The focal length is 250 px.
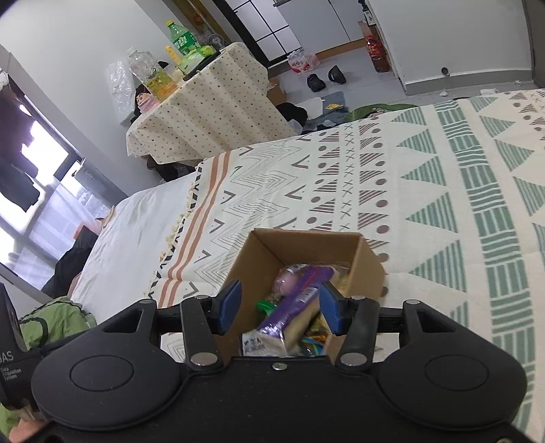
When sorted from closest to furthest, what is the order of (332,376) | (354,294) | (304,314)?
(332,376) < (354,294) < (304,314)

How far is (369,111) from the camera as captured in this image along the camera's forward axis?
50.64 inches

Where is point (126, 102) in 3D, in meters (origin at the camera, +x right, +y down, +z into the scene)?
(-0.988, -0.783, 1.286)

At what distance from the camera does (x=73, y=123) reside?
41.51 inches

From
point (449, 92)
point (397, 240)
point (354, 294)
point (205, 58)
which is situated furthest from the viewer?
point (449, 92)

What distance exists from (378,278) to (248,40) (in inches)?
129.30

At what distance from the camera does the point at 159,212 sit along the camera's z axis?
76.7cm

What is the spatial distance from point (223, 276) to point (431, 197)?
371 millimetres

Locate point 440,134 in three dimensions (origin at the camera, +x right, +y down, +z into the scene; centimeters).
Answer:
(28.8, -16.1, 36.8)

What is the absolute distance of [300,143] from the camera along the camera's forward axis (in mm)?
567

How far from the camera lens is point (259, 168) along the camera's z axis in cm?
59.6

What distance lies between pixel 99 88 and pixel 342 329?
6.089ft

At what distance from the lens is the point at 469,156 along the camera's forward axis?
0.31 metres

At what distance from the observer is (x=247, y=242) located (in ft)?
1.03

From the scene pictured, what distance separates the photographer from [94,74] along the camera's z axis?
1114 mm

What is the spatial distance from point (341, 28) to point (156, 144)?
2.17m

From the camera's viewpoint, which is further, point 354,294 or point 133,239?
point 133,239

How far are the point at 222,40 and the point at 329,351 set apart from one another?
3.21 meters

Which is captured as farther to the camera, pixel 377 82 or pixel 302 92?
pixel 302 92

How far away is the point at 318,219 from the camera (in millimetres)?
413

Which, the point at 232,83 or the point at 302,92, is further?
the point at 302,92

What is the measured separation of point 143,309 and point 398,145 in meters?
0.46

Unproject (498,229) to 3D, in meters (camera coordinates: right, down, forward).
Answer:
(0.273, 0.007, 0.231)
